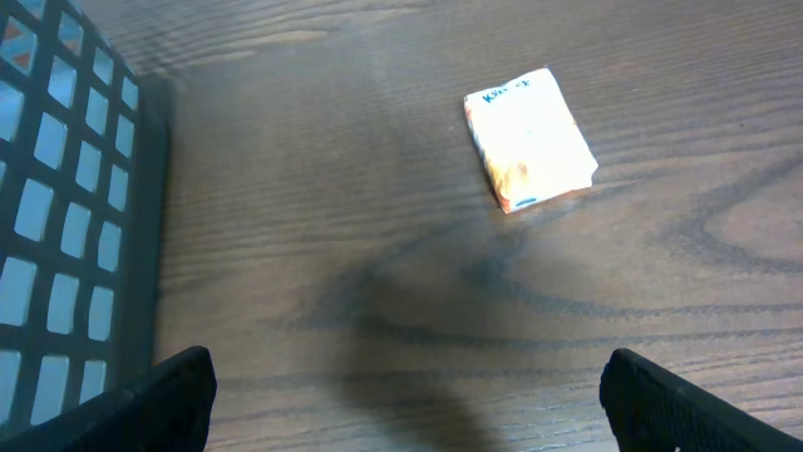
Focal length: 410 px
sideways offset of the soft plastic packet at column 542, row 165 from fingertips ... 3.0 inches right
the soft plastic packet at column 542, row 165 forward distance from tips along the gripper's pointing direction ... 5.7 inches
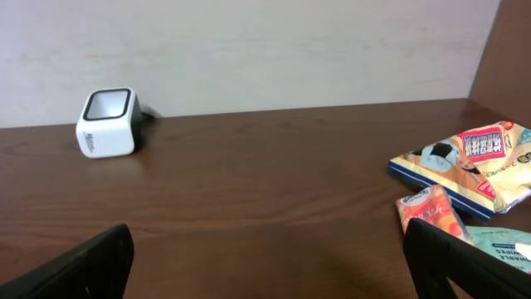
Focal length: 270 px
sideways offset of the teal packet at column 494, row 240 from fingertips ... 9.0 inches right
the teal packet at column 494, row 240 forward distance from tips along the gripper's pointing direction ... 5.2 inches
